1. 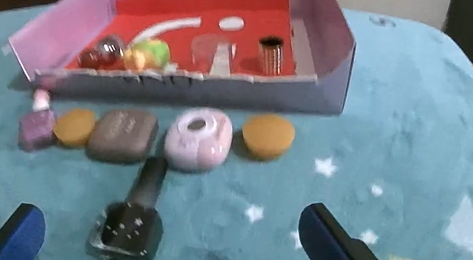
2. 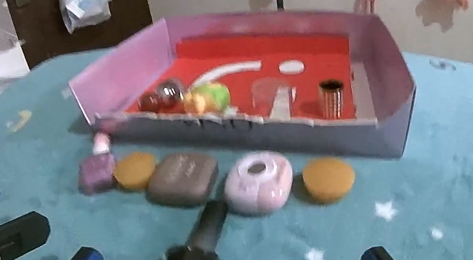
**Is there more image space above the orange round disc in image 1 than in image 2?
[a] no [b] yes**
[a] no

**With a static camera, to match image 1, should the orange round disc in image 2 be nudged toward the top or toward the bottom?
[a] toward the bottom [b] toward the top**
[b] toward the top

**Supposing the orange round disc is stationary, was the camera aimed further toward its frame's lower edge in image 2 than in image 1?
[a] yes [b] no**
[b] no

